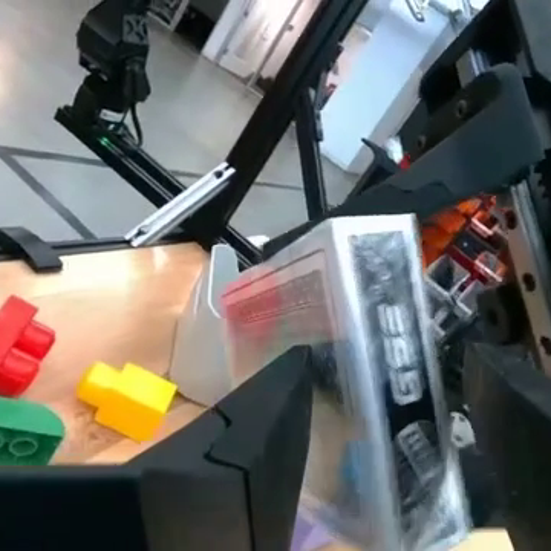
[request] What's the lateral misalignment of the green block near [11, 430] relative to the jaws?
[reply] left: 0.182 m
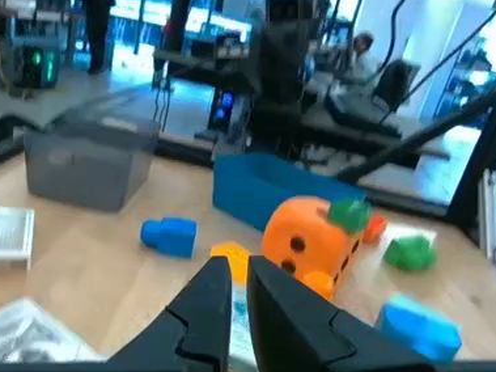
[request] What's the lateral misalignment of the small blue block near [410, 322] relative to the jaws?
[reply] right: 0.177 m
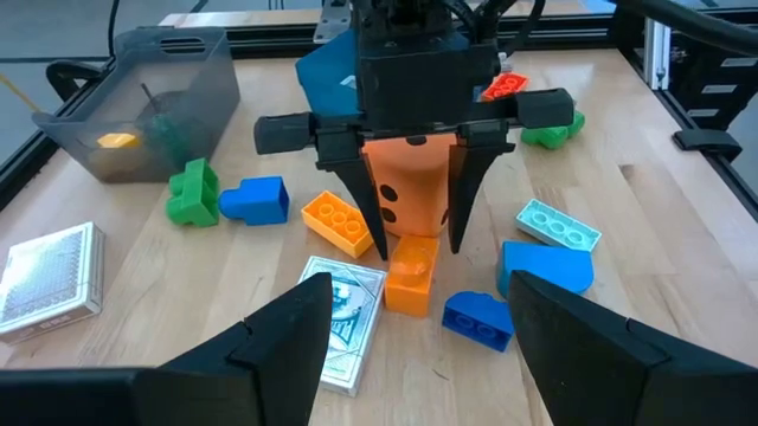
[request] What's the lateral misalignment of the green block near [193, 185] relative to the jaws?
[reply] left: 0.185 m
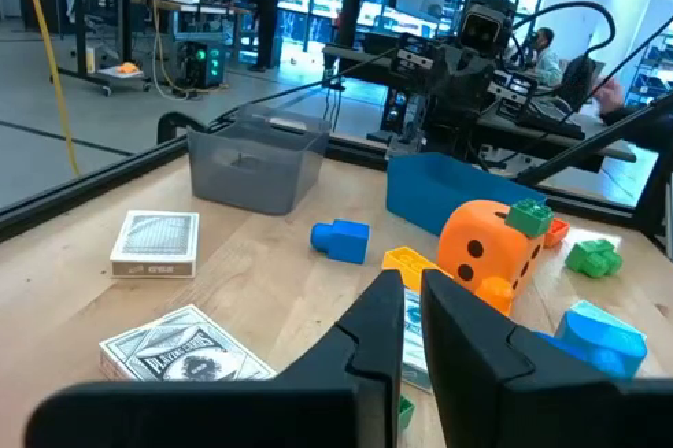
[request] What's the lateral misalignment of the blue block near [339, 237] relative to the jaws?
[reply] left: 0.038 m
